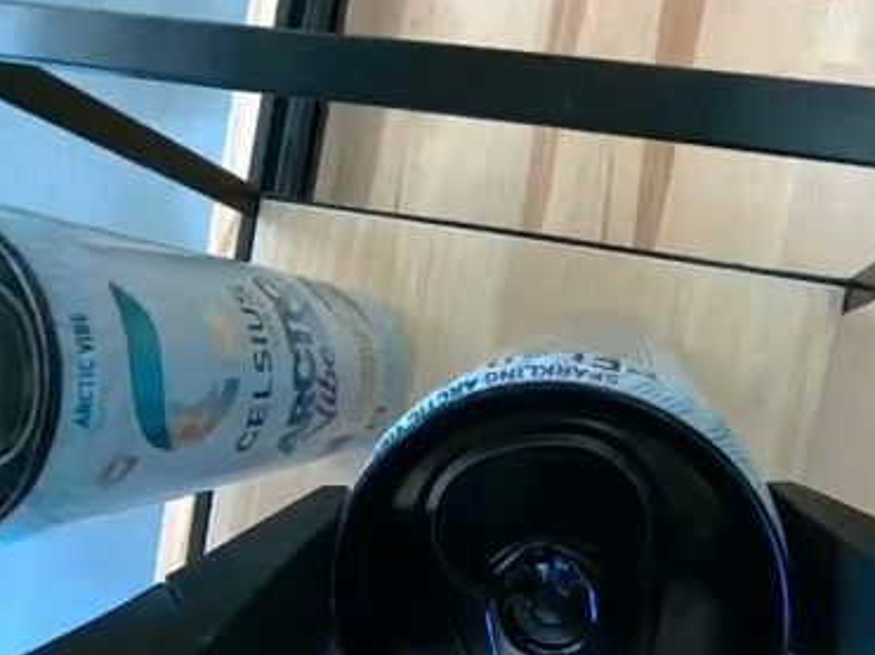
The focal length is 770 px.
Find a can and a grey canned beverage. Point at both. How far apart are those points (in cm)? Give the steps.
Can: pixel (562, 566), depth ≈ 8.7 cm
Grey canned beverage: pixel (48, 371), depth ≈ 10.8 cm
Offset in the image plane ≈ 7.4 cm
Depth offset = 10.8 - 8.7 = 2.1 cm
Total distance = sqrt(offset in the image plane^2 + depth offset^2) = sqrt(7.4^2 + 2.1^2) = 7.7 cm
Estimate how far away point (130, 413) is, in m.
0.122
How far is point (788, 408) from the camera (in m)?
0.232
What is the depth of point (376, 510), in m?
0.094
